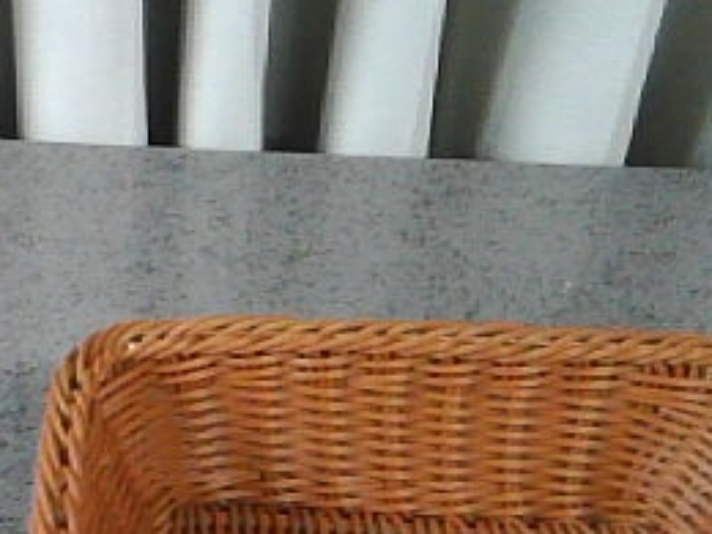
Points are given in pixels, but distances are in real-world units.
1. How distant is the spot at (486, 277) from the spot at (272, 53)? Answer in a sentence.
The vector from the spot at (272, 53) to the spot at (486, 277) has a length of 0.151 m.
2. What's the distance from my viewpoint to the spot at (532, 256)? Answer in a sentence.
The spot at (532, 256) sits 0.615 m from the camera.
3. How far does the spot at (162, 250) lie from the point of view of this shot? Answer in a sentence.
The spot at (162, 250) sits 0.589 m from the camera.
